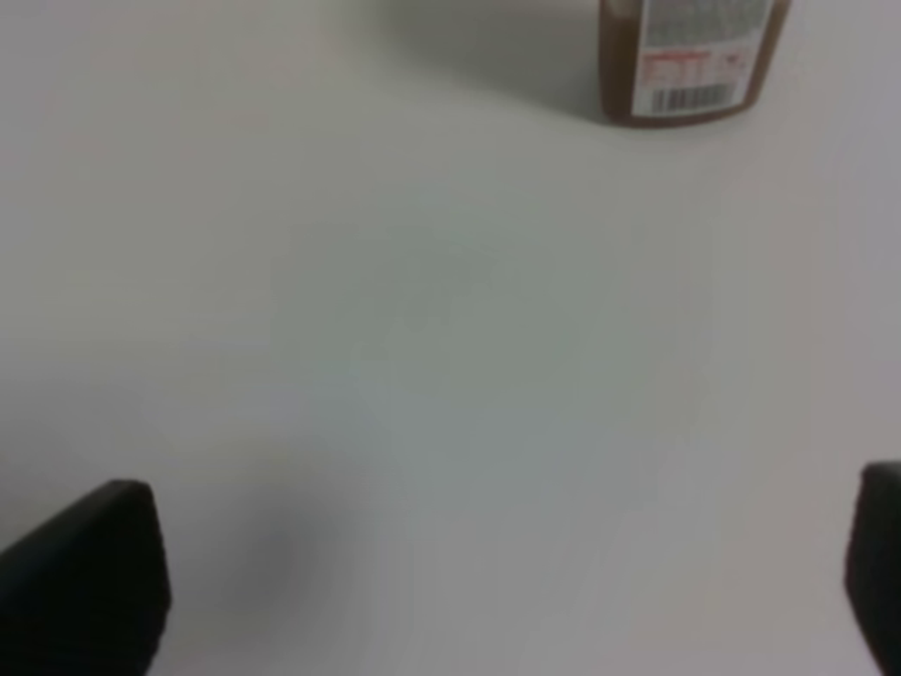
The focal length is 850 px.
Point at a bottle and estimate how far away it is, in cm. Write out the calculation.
Location: (683, 62)
Edges: (600, 64), (769, 64)
Apparent span = 769 − 600 = 169 px
Real span ≈ 5.5 cm
Depth = focal length × real span ÷ apparent span = 850 × 5.5 ÷ 169 = 27.7 cm
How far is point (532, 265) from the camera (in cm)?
28.7
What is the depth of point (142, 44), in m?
0.351
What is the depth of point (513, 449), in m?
0.259
